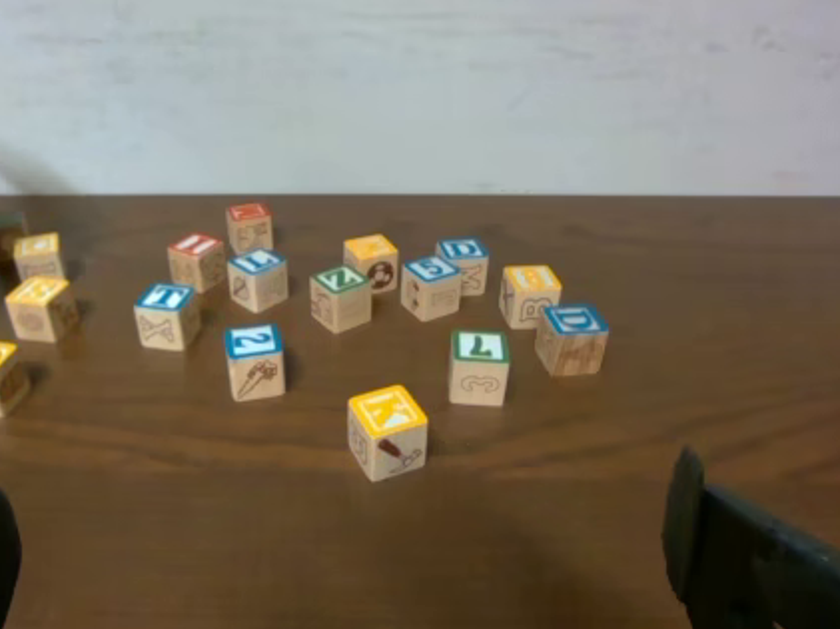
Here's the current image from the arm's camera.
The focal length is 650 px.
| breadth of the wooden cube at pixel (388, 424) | 40 millimeters. |
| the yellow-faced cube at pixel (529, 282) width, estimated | 38 millimeters. |
